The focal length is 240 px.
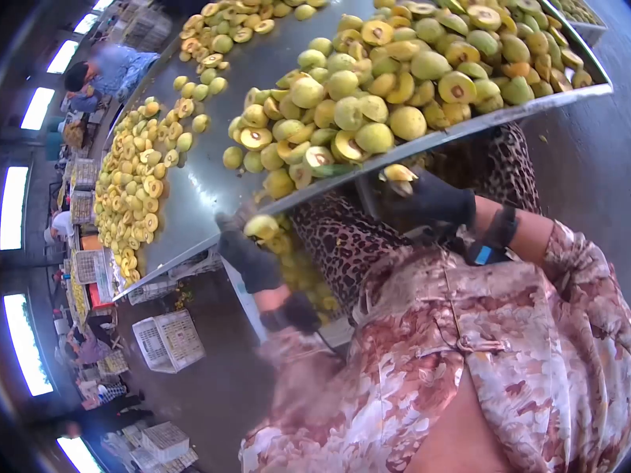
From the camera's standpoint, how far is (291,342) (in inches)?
13.78

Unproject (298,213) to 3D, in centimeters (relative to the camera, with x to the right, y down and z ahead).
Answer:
(-3.8, -5.0, 54.1)

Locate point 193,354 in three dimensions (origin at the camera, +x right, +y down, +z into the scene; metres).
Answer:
(-0.710, 0.672, 1.144)

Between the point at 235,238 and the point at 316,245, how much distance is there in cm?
21.0

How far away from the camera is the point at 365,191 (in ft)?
1.914

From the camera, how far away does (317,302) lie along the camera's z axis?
2.932 feet

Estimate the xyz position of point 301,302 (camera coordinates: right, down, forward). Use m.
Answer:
(-0.023, 0.101, 0.363)

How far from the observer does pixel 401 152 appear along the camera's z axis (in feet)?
1.211

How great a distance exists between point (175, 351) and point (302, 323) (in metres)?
1.138

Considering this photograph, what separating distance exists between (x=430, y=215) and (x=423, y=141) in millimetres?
140

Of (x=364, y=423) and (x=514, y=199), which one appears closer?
(x=364, y=423)

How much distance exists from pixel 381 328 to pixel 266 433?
152 millimetres

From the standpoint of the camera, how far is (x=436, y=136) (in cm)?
34.4

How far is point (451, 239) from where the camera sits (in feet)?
1.491

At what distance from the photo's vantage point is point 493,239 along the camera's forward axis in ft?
0.863

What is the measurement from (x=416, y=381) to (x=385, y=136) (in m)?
0.355

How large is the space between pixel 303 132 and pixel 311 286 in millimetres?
586

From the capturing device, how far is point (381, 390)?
14.2cm

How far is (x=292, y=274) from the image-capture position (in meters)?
0.860
